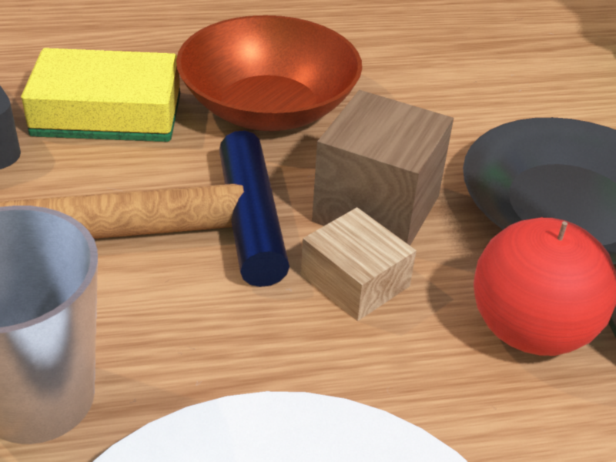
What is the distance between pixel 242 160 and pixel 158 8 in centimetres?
24.8

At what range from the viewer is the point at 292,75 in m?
0.631

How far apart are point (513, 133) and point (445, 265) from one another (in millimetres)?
123

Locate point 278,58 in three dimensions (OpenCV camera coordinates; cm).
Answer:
(-2.2, -12.5, 63.5)

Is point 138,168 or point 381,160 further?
point 138,168

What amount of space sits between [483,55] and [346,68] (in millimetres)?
134

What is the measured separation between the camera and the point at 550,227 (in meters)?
0.430

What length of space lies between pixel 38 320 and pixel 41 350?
0.059ft

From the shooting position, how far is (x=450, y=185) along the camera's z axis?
0.554 metres

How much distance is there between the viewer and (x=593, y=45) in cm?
69.6

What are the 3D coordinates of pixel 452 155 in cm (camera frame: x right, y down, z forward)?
(9.5, -5.0, 57.7)

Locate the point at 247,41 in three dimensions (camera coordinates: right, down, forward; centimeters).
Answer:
(-4.4, -13.7, 63.2)

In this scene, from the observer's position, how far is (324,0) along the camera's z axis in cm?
73.1

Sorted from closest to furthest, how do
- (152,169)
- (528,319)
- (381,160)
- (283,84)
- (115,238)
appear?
(528,319), (381,160), (115,238), (152,169), (283,84)

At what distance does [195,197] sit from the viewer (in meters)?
0.495

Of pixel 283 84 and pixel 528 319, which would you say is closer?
pixel 528 319

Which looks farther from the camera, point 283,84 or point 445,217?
point 283,84

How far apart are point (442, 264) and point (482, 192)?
0.186ft

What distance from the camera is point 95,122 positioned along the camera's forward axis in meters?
0.562

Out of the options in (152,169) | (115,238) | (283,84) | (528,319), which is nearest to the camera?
(528,319)

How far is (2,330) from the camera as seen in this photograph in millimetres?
332

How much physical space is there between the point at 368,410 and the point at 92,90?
28.5 cm

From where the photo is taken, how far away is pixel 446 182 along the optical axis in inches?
21.88
